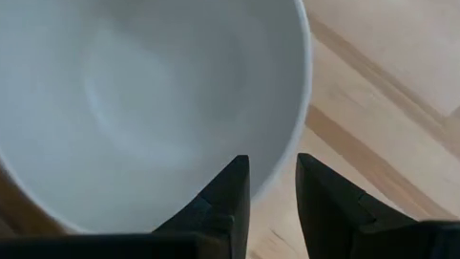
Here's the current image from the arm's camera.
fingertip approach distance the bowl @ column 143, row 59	11.3 cm
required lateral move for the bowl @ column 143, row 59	Left
